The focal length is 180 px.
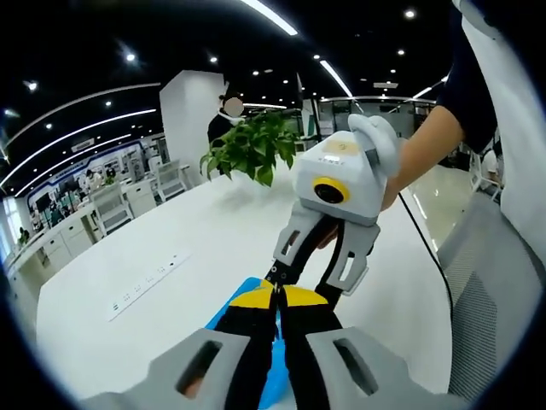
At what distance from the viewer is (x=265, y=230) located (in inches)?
19.46

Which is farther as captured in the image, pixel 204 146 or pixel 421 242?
pixel 204 146

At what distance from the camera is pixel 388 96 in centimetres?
431.3

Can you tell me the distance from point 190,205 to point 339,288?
31.88 inches

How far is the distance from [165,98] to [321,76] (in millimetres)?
4012

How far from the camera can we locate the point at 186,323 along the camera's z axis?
0.758 feet

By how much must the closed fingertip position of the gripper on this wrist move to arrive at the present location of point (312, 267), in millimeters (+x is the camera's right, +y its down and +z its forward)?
(68, 63, 219)

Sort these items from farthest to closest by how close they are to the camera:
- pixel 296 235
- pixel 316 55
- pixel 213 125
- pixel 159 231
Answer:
pixel 316 55 > pixel 213 125 > pixel 159 231 > pixel 296 235

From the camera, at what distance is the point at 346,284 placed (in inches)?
5.09

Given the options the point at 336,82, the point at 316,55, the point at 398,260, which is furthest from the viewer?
the point at 336,82

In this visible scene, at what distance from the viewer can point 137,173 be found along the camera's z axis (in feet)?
8.19

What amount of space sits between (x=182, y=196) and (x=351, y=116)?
3.457 feet

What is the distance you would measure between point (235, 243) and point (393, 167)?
1.353 feet

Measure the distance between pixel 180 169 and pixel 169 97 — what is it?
1665 millimetres

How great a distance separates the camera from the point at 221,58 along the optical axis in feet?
8.15

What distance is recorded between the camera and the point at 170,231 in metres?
0.56

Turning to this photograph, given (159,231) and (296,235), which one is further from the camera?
(159,231)

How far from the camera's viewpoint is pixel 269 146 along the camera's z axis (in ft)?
1.99

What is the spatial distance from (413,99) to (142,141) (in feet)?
29.12

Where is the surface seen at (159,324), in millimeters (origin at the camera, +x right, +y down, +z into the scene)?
(-210, 213, 221)

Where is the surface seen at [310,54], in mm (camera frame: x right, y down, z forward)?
(743, -3269, 2797)

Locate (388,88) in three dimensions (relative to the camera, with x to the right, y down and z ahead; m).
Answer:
(3.721, -3.904, 4.144)

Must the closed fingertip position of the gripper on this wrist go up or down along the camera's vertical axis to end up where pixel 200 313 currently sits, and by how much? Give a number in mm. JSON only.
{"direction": "down", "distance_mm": 129}

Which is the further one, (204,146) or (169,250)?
(204,146)

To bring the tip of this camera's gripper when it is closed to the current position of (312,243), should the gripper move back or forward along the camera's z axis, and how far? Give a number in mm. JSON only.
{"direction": "forward", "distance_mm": 51}

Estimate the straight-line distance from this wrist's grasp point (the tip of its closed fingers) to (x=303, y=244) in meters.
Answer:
0.06

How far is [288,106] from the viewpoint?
5.11 meters
